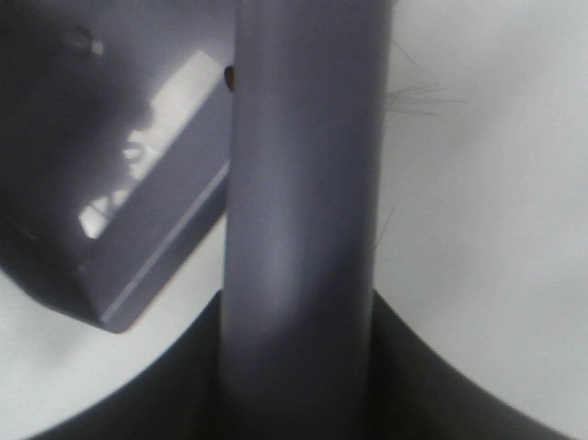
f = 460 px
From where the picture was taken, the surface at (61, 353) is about 18 cm away.
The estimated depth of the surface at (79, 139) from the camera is 16 cm.
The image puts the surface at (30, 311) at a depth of 17 cm.
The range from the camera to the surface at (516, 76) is 17 cm.
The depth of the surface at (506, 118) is 17 cm.
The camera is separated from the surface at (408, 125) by 17 cm.
